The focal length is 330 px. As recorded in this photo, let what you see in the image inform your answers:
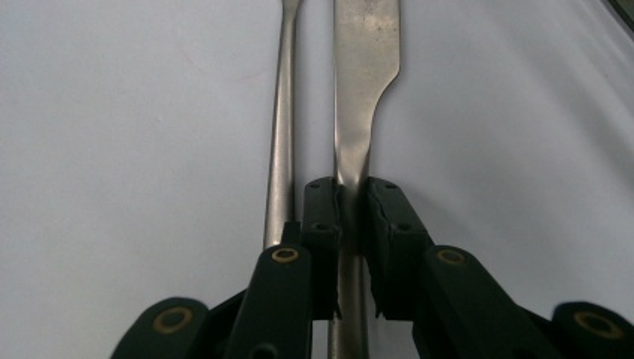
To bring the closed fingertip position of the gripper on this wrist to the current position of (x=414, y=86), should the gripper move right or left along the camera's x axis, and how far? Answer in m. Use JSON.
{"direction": "right", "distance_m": 0.022}

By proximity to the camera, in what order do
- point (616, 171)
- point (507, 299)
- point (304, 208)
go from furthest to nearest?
point (616, 171) > point (304, 208) > point (507, 299)

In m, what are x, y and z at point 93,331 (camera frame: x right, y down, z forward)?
(-0.078, 0.053, 0.113)

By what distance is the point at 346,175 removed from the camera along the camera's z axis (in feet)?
0.291

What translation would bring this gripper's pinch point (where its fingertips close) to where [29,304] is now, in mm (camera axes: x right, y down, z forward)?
(-110, 37, 1)

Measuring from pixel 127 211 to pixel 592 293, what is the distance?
15.6 cm

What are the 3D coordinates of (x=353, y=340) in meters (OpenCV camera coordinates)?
(0.010, 0.044, 0.089)

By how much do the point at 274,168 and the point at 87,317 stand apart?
0.278 feet

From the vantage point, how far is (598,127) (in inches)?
3.99

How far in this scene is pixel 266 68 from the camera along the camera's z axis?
0.104 metres

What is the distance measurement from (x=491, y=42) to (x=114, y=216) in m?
0.135

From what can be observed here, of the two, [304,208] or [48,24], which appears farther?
[48,24]

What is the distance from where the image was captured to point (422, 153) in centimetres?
10.4

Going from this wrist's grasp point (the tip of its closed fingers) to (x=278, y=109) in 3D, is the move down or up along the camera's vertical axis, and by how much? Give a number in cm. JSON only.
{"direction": "up", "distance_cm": 2.9}

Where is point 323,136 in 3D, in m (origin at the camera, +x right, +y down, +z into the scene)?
(0.002, -0.013, 0.103)

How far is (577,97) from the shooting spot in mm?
101

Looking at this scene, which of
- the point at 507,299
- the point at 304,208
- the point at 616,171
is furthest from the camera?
the point at 616,171

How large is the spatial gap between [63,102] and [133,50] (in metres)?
0.030

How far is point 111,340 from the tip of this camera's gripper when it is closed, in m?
0.095

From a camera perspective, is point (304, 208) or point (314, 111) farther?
point (314, 111)

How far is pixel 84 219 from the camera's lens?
110mm

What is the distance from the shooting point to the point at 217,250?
10.9cm

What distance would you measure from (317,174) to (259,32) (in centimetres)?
5.0

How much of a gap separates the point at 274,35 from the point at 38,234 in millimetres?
105

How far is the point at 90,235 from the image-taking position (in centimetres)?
11.0

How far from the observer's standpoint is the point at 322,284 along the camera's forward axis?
0.072 metres
